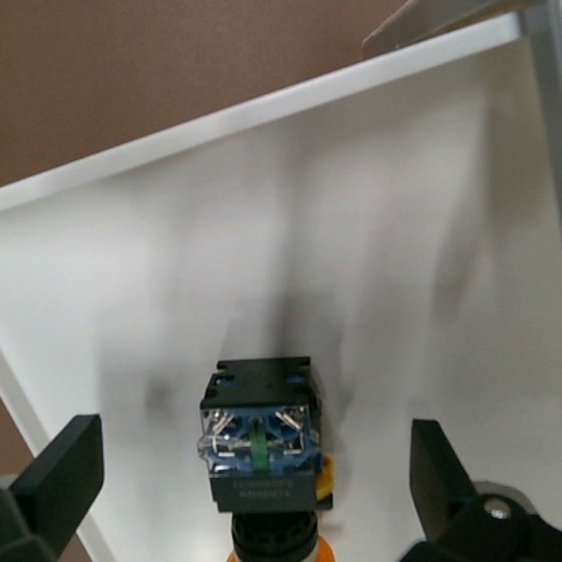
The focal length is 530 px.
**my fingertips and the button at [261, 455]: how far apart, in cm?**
0.8 cm

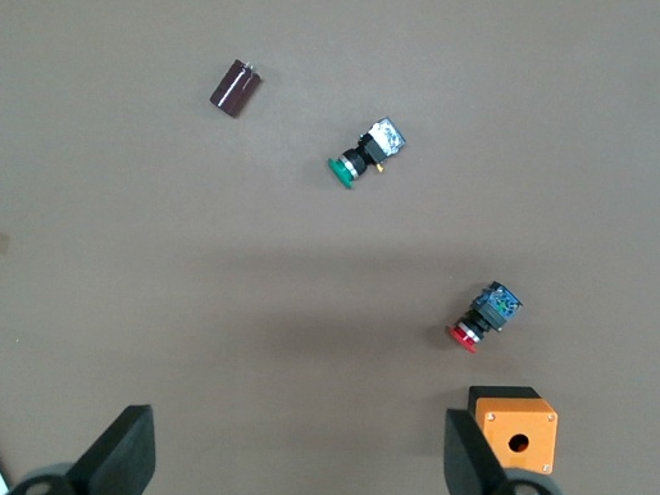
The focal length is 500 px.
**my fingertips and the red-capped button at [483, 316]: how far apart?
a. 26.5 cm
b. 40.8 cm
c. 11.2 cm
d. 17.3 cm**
b.

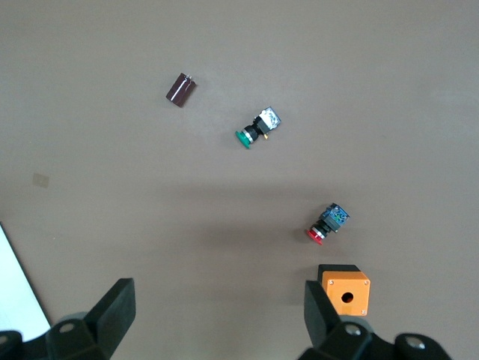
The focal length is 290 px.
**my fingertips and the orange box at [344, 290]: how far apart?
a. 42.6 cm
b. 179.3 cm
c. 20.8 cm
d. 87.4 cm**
a.

